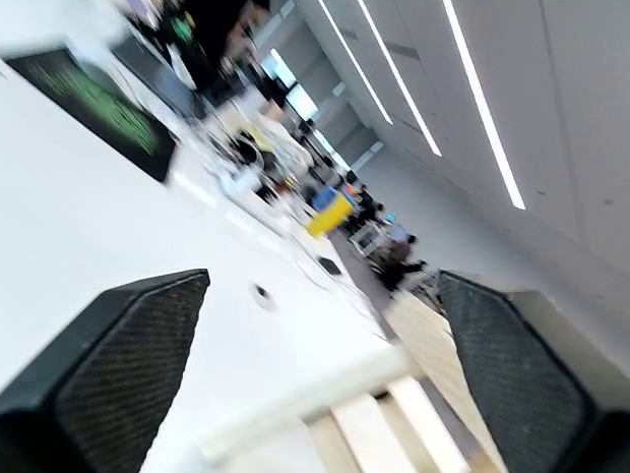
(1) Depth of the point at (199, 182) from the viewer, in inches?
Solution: 27.3 in.
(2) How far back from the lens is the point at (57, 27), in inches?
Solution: 25.2 in.
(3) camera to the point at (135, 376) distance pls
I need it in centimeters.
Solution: 6.4 cm.
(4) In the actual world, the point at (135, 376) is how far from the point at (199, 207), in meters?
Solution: 0.584 m.
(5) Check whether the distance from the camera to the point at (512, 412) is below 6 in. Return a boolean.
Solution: True
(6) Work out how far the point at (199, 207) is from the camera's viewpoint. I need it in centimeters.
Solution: 61.1 cm.
